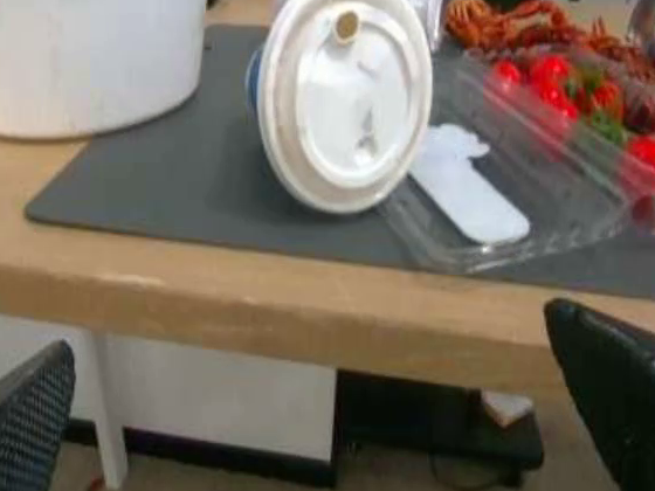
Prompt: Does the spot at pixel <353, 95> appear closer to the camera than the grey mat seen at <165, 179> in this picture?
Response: yes

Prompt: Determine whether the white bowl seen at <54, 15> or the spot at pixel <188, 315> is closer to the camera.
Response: the spot at pixel <188, 315>

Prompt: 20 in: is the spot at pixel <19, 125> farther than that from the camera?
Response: no

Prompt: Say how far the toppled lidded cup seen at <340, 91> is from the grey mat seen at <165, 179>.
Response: about 117 mm

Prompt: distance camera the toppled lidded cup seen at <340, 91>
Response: about 274 mm

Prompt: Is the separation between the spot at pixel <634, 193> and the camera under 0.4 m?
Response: yes

